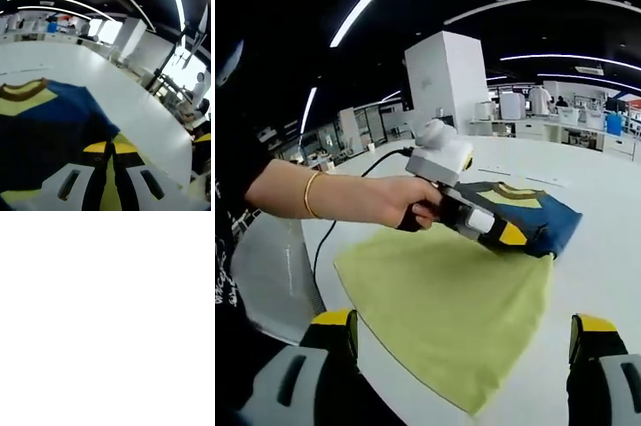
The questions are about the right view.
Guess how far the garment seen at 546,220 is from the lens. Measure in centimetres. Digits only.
29.5

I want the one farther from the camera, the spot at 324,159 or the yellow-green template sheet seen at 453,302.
spot at 324,159

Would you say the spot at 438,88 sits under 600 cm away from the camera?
yes

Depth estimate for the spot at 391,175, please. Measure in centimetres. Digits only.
77.7

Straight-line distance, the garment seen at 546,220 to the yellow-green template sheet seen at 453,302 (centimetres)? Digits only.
22.8

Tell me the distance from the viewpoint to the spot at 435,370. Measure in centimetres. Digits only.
14.4

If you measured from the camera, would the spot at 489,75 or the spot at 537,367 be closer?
spot at 537,367

